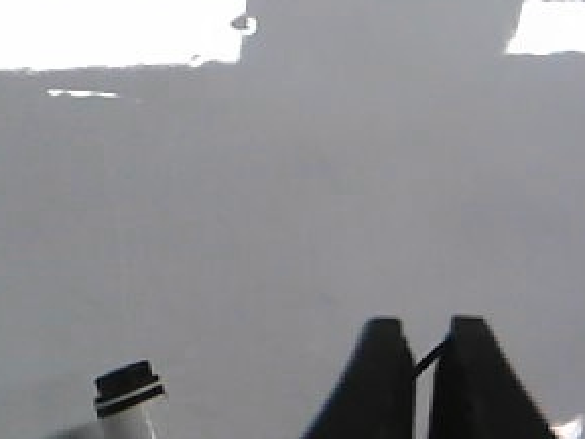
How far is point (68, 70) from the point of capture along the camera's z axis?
29.3 cm

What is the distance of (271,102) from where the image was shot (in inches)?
12.71

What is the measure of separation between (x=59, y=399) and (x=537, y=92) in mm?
212

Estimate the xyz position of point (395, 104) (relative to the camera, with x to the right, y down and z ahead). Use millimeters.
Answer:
(35, -40, 347)

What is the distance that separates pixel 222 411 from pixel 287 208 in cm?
6.4

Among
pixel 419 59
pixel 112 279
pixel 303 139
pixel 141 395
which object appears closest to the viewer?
pixel 141 395

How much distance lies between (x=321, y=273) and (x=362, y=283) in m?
0.015

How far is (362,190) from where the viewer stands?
33.1cm

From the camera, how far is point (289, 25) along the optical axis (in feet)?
1.097

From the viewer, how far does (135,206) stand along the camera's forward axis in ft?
0.961

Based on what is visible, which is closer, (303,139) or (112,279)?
(112,279)

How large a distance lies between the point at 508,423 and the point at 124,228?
0.211 m

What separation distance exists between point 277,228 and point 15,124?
0.081 m

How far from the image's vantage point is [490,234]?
352 mm

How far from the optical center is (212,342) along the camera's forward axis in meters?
0.294

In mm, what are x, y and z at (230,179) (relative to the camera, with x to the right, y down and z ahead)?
(-19, -12, 309)

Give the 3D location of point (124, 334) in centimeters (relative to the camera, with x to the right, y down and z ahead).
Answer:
(-4.4, 3.0, 28.3)

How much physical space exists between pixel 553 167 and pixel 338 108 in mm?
96

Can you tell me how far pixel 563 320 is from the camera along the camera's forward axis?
35.9 cm

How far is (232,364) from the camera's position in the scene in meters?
0.295

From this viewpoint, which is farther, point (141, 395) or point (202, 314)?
point (202, 314)

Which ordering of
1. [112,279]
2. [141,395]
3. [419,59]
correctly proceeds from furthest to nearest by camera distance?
[419,59] → [112,279] → [141,395]
